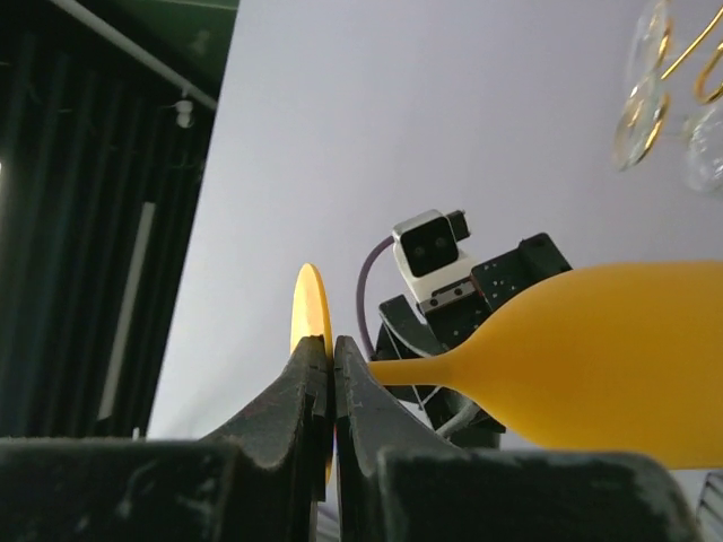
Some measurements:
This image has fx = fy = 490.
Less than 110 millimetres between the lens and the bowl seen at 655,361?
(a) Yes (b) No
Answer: b
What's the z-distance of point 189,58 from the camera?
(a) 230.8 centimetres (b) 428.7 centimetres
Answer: a
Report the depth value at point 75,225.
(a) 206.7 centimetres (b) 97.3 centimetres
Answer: a
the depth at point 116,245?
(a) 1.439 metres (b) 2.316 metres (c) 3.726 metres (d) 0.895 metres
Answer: b
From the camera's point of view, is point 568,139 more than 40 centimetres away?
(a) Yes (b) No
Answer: a
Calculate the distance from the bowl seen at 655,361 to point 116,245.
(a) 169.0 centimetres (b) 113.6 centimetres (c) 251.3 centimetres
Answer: c
